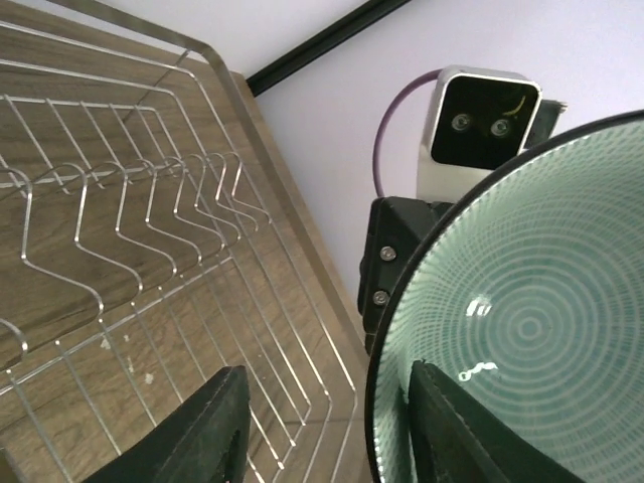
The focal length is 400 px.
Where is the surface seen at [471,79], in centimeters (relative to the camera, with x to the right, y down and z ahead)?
(6.4, -7.2, 17.2)

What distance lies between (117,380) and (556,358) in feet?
0.921

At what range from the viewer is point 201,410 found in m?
0.069

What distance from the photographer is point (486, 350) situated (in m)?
0.118

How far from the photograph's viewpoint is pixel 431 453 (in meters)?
0.079

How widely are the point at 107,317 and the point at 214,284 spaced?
0.134m

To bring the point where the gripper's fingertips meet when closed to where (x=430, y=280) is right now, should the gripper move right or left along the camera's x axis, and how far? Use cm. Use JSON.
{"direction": "right", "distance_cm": 2.4}

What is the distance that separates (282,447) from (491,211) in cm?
39.8

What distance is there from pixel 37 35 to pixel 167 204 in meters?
0.177

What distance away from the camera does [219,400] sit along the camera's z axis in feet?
0.241

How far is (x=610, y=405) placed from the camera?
111 millimetres

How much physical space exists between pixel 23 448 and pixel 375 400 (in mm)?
238

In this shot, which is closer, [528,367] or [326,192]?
[528,367]

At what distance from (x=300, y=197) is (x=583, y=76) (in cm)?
51.4

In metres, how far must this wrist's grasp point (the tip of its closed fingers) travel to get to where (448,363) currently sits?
0.039

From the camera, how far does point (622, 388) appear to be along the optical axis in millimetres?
111

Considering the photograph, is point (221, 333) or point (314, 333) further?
point (314, 333)

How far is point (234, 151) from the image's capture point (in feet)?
1.861

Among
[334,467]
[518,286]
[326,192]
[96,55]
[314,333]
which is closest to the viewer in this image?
[518,286]

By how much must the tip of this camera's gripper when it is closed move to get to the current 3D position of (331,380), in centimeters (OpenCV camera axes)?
(0.7, 15.9, 46.7)

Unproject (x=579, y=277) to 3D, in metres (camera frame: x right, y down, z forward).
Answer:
(0.072, 0.009, 0.112)

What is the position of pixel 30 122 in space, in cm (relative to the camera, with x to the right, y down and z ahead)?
(-22.7, -9.4, 29.9)

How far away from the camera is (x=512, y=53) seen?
2.143 ft

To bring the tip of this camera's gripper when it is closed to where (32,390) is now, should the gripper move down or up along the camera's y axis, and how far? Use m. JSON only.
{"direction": "down", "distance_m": 0.052}

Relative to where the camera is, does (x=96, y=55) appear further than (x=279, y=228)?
No

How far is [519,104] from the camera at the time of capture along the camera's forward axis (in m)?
0.174

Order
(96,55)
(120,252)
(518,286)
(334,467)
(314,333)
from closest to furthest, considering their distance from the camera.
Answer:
(518,286)
(120,252)
(96,55)
(334,467)
(314,333)
